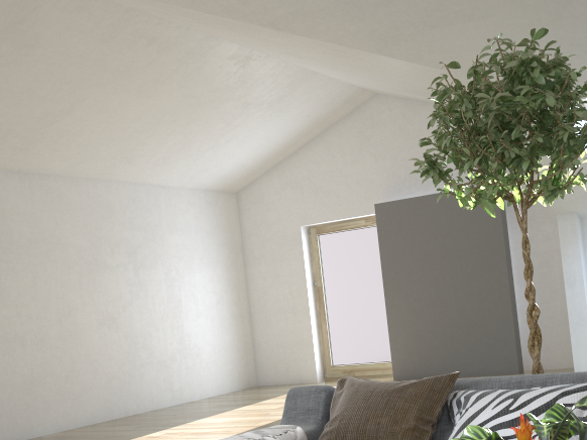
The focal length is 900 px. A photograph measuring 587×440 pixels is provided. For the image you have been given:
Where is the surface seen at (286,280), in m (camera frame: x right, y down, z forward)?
(-0.09, 0.84, 12.39)

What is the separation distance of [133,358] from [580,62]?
6034 millimetres

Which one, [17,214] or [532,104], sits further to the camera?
[17,214]

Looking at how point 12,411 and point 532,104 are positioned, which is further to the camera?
point 12,411

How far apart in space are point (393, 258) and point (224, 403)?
2767mm

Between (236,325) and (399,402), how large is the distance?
9.26m

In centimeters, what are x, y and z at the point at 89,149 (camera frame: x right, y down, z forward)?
(-219, -74, 966)

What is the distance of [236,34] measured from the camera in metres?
8.07

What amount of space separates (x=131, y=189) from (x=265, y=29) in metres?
4.28

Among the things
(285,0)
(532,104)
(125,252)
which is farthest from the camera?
(125,252)

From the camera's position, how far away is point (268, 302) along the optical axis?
493 inches

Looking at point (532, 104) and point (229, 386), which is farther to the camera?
point (229, 386)

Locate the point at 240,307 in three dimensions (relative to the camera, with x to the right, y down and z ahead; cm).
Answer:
(-74, 123, 1250)

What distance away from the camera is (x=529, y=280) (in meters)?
3.65

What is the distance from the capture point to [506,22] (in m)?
6.70

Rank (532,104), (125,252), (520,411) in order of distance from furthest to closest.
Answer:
(125,252)
(532,104)
(520,411)

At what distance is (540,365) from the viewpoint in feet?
11.9

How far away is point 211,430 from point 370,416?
16.8 feet

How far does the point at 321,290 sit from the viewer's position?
40.4 feet

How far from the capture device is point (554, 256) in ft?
34.5

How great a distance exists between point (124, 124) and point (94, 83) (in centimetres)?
104

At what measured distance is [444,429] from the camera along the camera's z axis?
325 cm

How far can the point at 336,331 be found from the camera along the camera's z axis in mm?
12202
